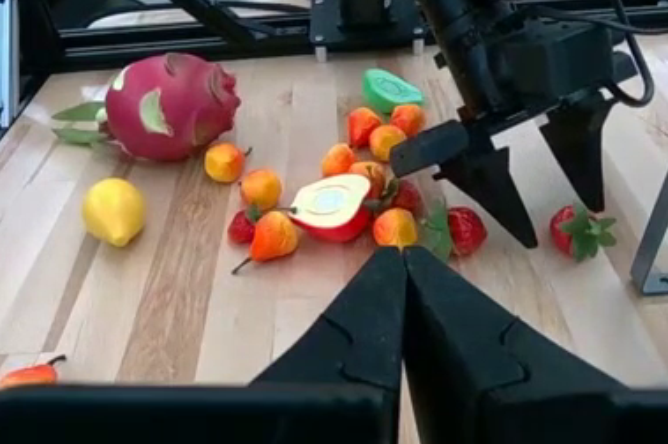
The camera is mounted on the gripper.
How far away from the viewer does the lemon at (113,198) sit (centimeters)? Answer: Approx. 40.2 centimeters.
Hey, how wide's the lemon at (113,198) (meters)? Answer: Approx. 0.043 meters.
